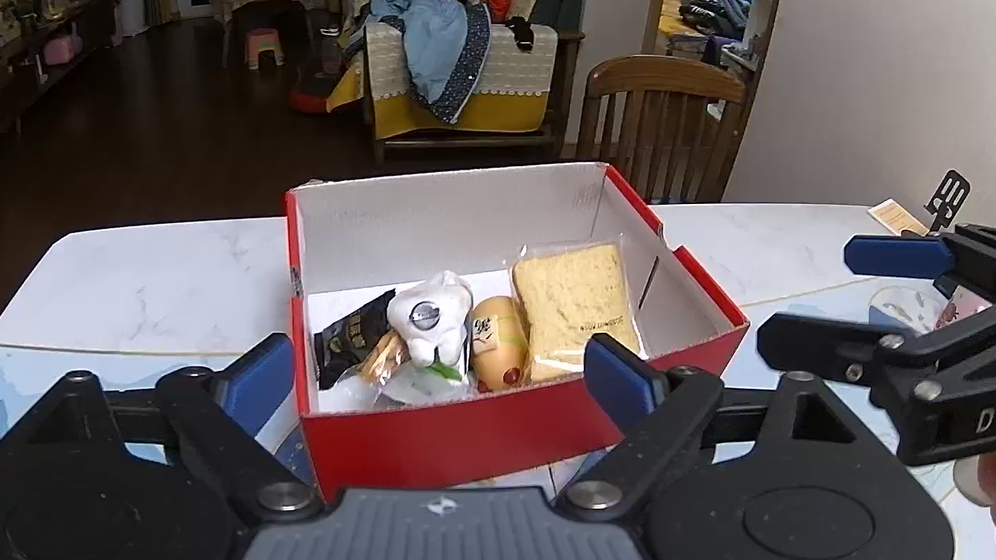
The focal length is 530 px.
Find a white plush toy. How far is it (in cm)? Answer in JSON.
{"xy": [428, 312], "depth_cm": 32.8}
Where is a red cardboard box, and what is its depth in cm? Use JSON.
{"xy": [361, 239], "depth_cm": 43.8}
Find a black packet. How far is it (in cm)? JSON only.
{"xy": [346, 341], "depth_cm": 36.9}
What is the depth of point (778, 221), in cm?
60.4
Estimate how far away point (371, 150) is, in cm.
219.1
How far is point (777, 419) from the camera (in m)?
0.07
